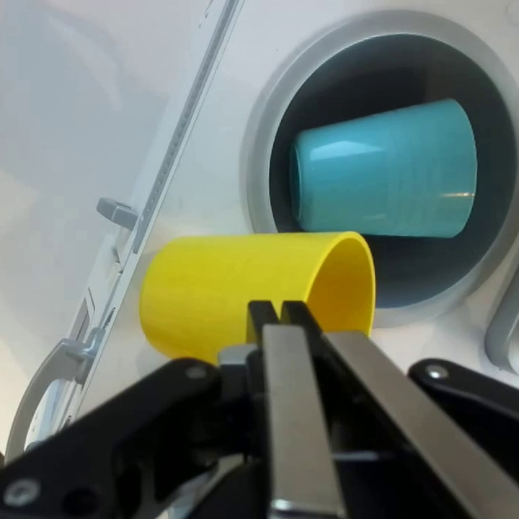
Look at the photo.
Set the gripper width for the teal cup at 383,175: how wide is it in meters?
About 0.064 m.
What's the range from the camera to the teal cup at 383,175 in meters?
About 0.272 m.
